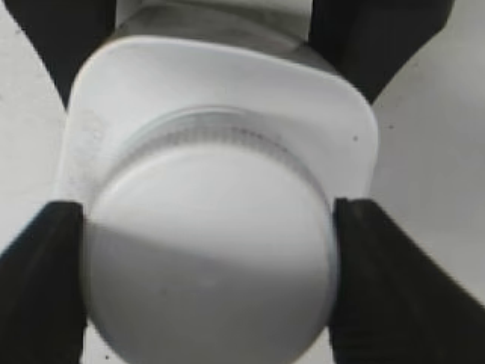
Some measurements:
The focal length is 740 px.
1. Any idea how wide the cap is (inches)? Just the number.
1.5
